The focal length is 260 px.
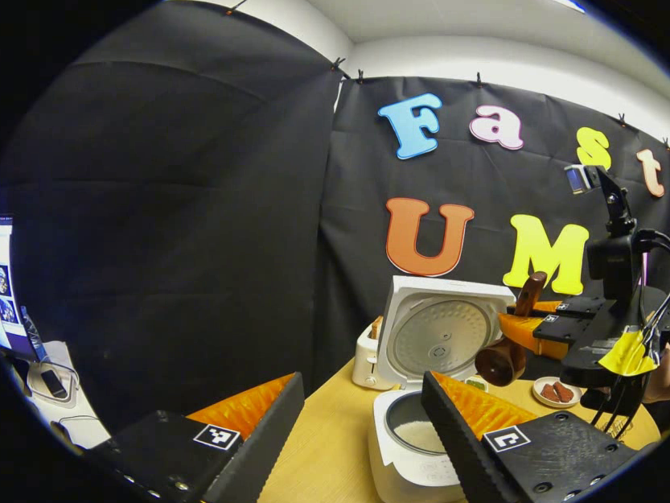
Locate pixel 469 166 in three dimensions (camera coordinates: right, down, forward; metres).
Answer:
(0.466, -0.354, 0.781)

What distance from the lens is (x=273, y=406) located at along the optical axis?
0.319 feet

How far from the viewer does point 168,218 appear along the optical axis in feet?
1.753

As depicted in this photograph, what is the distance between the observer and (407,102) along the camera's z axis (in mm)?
846

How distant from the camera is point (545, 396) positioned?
421 mm

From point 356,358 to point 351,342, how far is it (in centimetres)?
32.0

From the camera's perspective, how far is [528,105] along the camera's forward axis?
0.643 meters

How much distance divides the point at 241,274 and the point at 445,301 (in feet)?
1.840

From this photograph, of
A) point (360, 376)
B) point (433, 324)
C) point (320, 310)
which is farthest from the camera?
point (320, 310)

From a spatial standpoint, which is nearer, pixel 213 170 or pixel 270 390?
pixel 270 390

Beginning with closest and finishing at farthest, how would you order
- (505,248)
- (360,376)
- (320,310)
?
(360,376), (505,248), (320,310)

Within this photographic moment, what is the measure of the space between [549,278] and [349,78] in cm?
125.2

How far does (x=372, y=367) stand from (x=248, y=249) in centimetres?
49.6

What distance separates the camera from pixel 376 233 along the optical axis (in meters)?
0.887

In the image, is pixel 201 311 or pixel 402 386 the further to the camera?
pixel 201 311

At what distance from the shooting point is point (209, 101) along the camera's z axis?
0.534m

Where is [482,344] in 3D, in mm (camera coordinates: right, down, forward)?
(264, 190, 379)

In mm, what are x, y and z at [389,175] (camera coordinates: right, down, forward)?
(191, -315, 881)

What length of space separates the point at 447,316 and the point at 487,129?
2.751ft

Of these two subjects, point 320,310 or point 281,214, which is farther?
point 320,310

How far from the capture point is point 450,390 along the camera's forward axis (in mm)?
104

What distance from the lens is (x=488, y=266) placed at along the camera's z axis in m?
0.747

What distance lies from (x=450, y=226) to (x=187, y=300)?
0.849 meters
